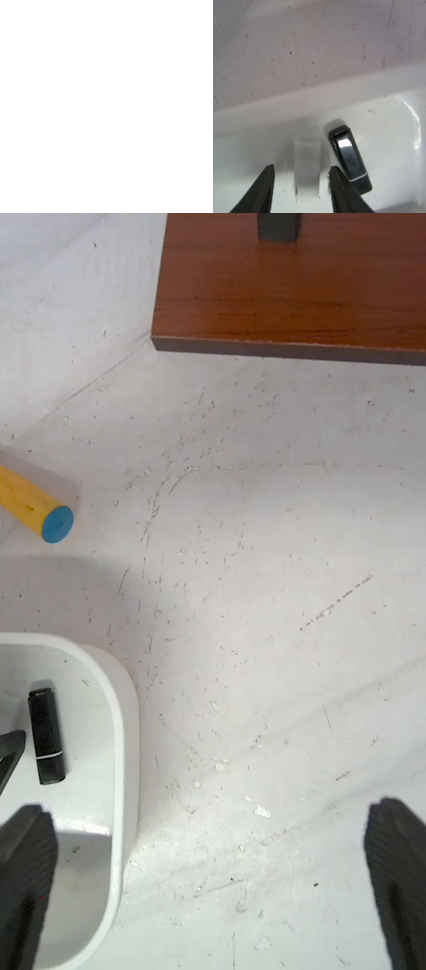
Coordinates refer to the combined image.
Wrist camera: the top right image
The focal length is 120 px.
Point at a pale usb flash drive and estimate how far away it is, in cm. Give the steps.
Position in the image: (307, 164)
Edges: (307, 138), (307, 201)
Size in pixels = 201 - 138 = 63 px
True size ~ 4.9 cm
Depth = focal length * true size / size in pixels = 120 * 4.9 / 63 = 9.3 cm
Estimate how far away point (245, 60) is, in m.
0.088
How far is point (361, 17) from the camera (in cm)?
8.5
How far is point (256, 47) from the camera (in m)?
0.087
